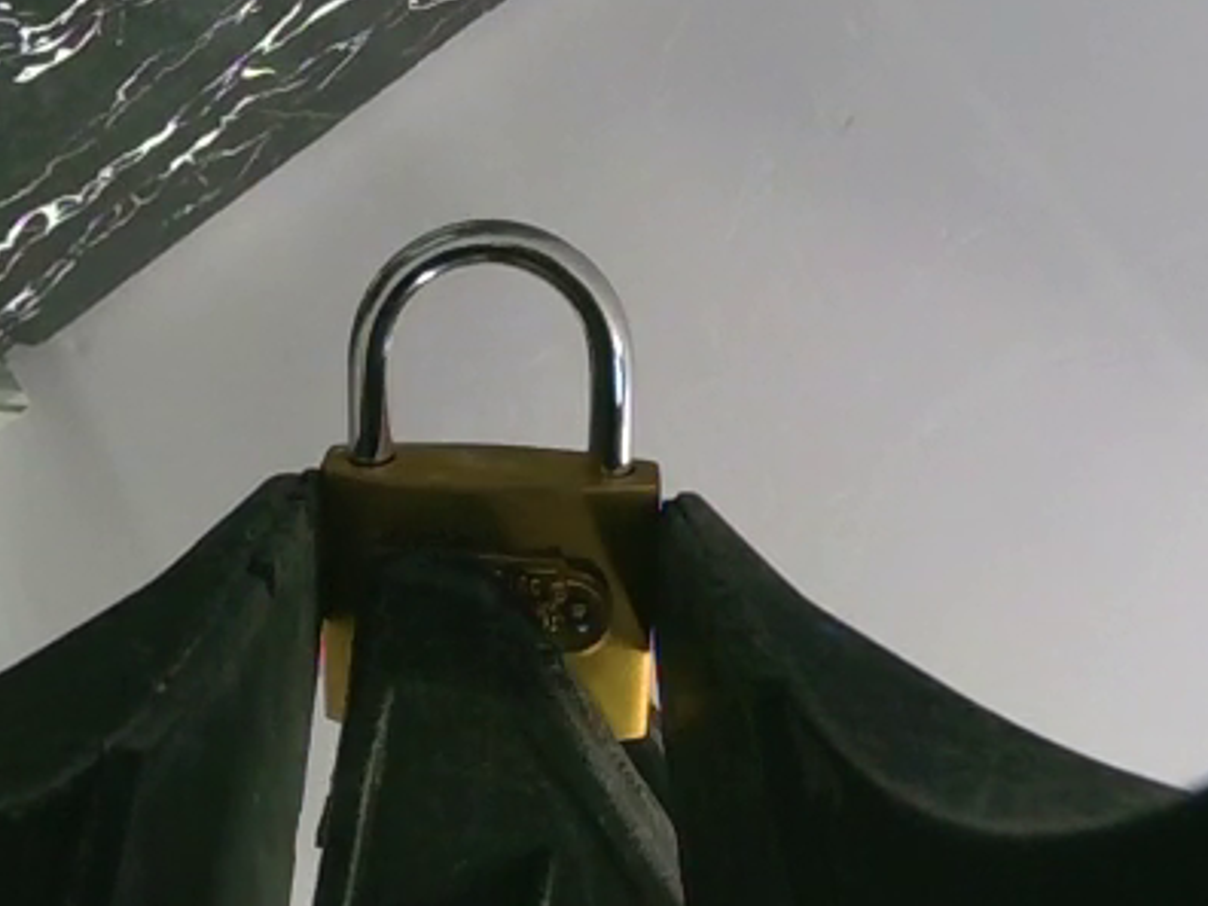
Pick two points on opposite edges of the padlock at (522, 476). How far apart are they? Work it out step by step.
Actual span ≈ 3.6 cm
Endpoints: (322, 468), (660, 483)
Span in the image = √((660 − 322)² + (483 − 468)²) = 338 px
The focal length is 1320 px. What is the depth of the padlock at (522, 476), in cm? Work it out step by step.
Distance = focal length × actual span / span in the image = 1320 × 3.6 / 338 = 14.1 cm
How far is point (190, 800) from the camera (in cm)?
7.6
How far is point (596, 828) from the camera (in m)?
0.140
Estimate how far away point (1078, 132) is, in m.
0.659
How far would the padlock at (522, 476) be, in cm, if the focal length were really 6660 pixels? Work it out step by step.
Distance = focal length × actual span / span in the image = 6660 × 3.6 / 338 = 70.9 cm
